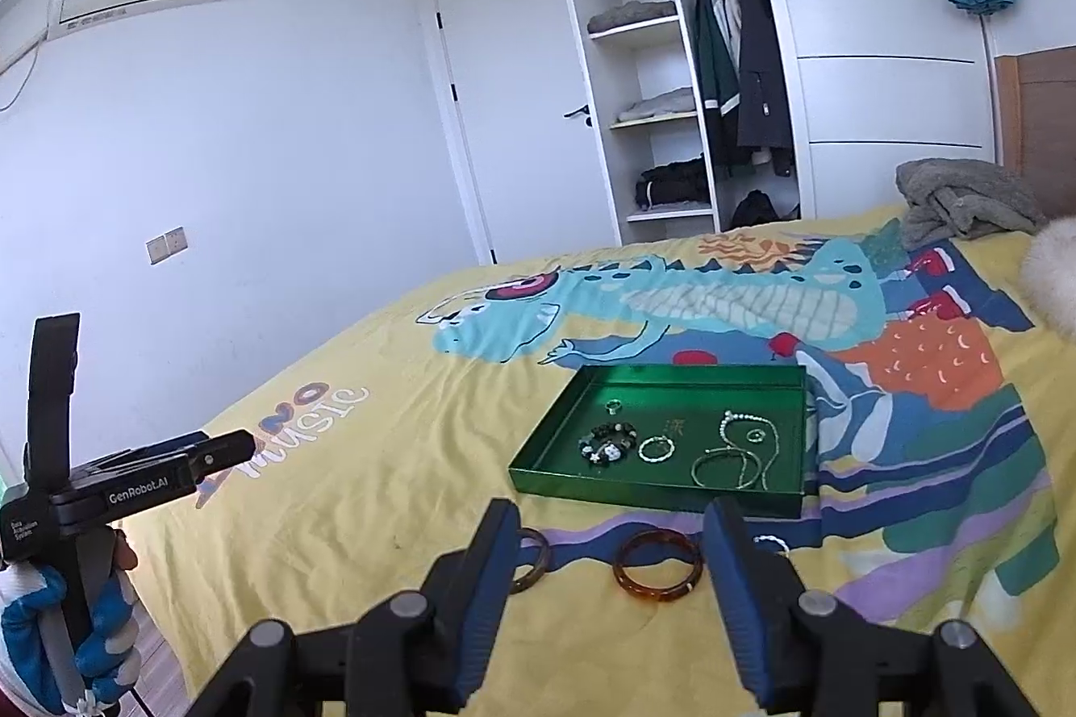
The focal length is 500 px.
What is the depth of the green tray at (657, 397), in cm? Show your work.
Actual size: about 30.9 cm
Opposite edges: (538, 425), (805, 442)
Size in pixels = sqrt((805 - 538)^2 + (442 - 425)^2) = 268 px
Depth = focal length * actual size / size in pixels = 500 * 30.9 / 268 = 57.6 cm
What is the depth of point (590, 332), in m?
0.859
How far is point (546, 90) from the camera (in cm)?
219.4
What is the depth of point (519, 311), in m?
1.033
